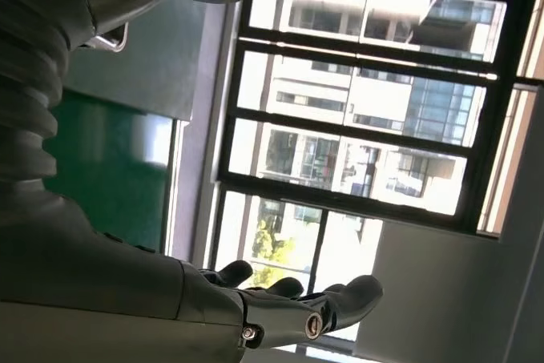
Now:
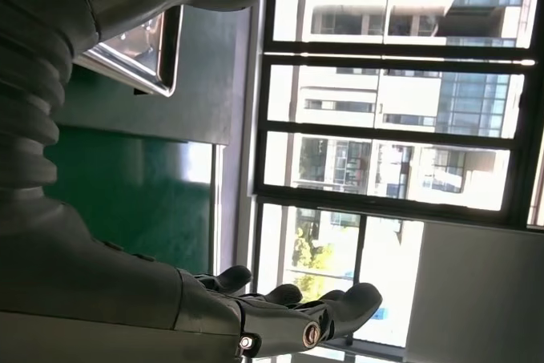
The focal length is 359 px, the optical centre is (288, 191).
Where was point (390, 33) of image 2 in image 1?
[366, 33]
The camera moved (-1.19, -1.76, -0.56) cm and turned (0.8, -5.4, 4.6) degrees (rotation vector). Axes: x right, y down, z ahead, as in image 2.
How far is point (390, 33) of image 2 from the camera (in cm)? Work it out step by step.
Match in image 1: (366, 33)
Lens distortion: small
Without the rotation = (366, 33) rotated by (-0.8, 5.4, -4.6) degrees = (389, 28)
Disparity in y = 28 − 33 = -5 px, too small to triangulate
Depth ≈ 193.1 cm
